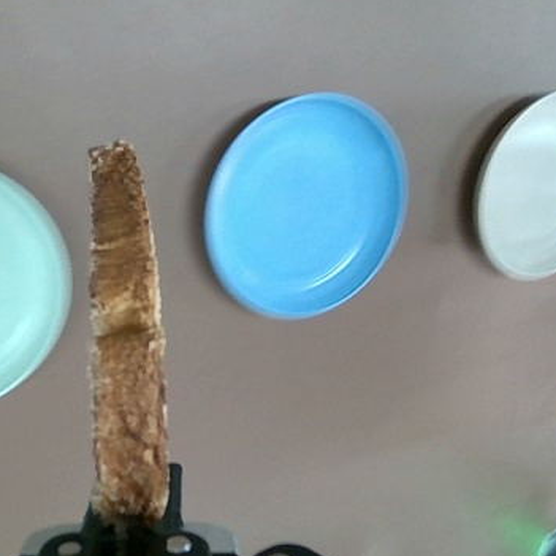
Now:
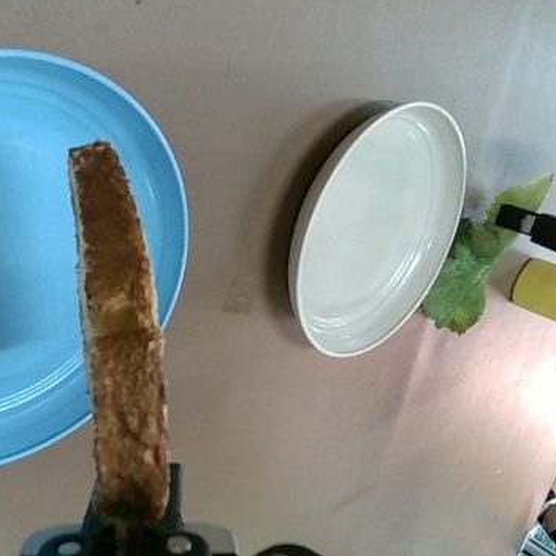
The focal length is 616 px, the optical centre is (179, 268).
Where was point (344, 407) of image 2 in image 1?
[537, 329]
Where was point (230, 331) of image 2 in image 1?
[436, 258]
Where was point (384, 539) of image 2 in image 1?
out of view
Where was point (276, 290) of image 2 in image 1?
[468, 230]
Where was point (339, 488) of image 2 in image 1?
[542, 402]
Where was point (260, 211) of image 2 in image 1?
[451, 175]
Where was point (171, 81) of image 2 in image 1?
[388, 101]
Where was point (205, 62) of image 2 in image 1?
[407, 87]
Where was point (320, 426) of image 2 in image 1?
[517, 342]
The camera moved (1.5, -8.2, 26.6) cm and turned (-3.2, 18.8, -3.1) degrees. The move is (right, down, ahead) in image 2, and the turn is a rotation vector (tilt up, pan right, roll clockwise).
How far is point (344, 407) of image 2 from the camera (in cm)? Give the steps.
Match in image 1: (537, 329)
Lens distortion: small
With the camera's turn undone = (537, 329) rotated by (3.2, -18.8, 3.1) degrees = (300, 301)
Disparity in y = 301 − 407 = -106 px
Pixels from centre = 301 − 268 = 33 px
Depth = (focal length × move down − pixels from centre × move ahead) / disparity = (616 × (-8.2) − 33 × 26.6) / (-106) = (-5051.2 − 877.8) / (-106) = -5929 / (-106) = 55.9 cm
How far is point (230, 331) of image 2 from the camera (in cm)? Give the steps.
Match in image 1: (436, 258)
Lens distortion: small
With the camera's turn undone = (436, 258) rotated by (3.2, -18.8, 3.1) degrees = (222, 233)
Disparity in y = 233 − 331 = -98 px
Pixels from centre = 233 − 268 = -35 px
Depth = (focal length × move down − pixels from centre × move ahead) / disparity = (616 × (-8.2) − (-35) × 26.6) / (-98) = (-5051.2 − (-931)) / (-98) = -4120.2 / (-98) = 42.0 cm
